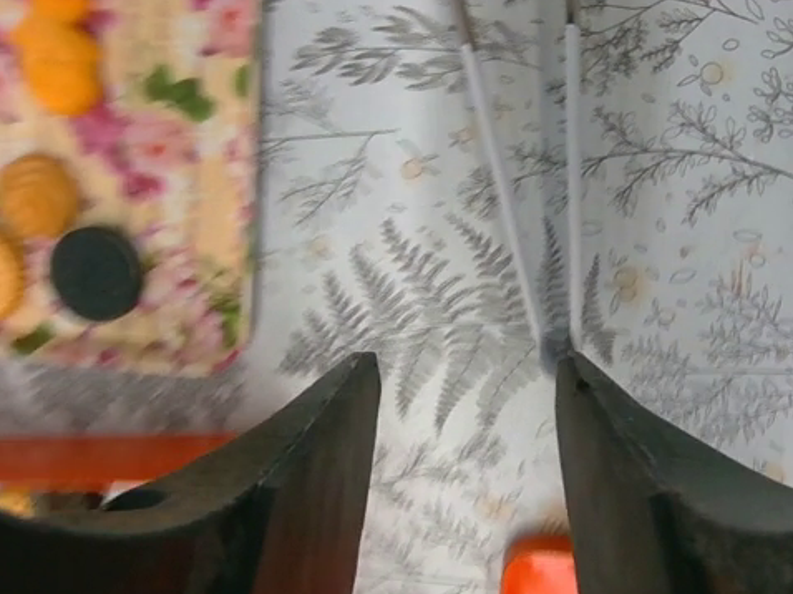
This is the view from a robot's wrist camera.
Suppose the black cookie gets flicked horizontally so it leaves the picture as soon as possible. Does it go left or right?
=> Left.
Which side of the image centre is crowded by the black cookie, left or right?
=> Left.
